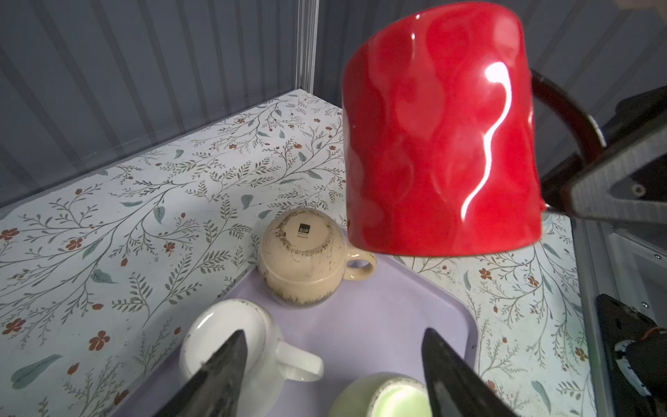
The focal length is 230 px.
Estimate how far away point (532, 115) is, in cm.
9.2
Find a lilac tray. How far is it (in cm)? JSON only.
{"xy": [362, 330], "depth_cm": 27.3}
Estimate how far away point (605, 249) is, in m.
0.433
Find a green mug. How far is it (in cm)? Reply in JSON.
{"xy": [385, 394], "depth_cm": 15.2}
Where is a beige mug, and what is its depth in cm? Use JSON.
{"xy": [306, 252], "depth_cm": 22.5}
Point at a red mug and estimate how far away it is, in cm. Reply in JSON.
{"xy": [438, 133], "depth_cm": 8.3}
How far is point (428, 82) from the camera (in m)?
0.083
